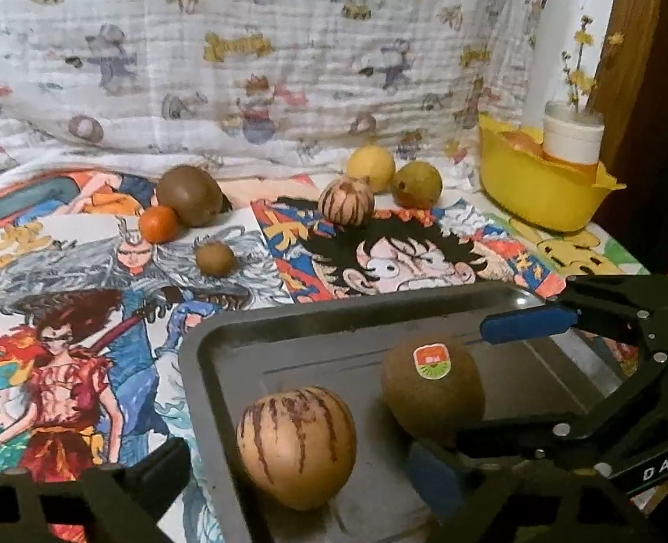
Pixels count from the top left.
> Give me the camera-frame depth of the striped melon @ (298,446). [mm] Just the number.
162
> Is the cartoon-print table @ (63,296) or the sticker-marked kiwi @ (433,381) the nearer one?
sticker-marked kiwi
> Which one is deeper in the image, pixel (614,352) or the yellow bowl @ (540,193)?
yellow bowl @ (540,193)
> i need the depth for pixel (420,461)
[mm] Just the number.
122
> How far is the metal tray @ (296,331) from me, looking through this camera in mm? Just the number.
278
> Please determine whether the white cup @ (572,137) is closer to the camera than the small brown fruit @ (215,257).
no
